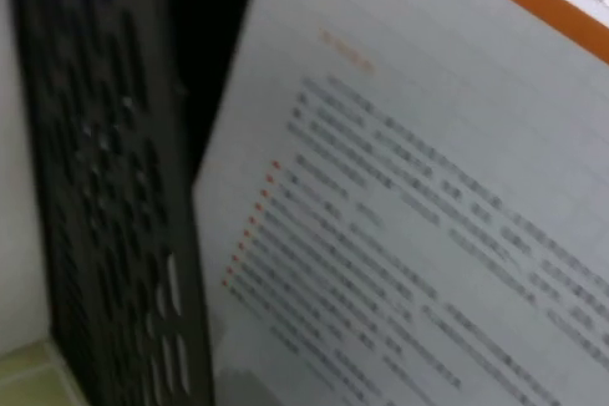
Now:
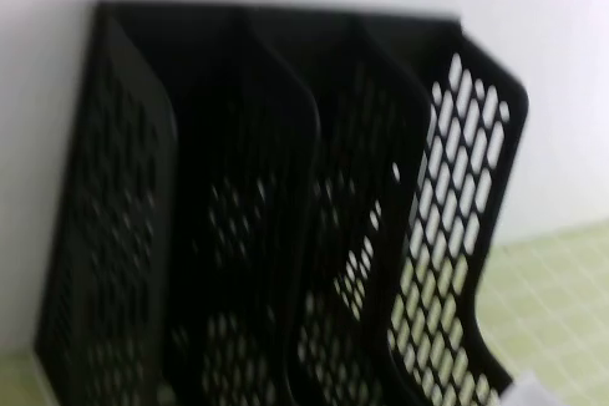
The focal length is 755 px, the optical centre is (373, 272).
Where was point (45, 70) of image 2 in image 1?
out of view
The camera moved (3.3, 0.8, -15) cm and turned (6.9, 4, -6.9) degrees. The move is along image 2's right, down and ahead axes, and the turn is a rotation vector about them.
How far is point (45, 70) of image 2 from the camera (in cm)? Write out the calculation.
Same point in image 1: out of view, so can't triangulate
Depth by eye: about 39.9 cm
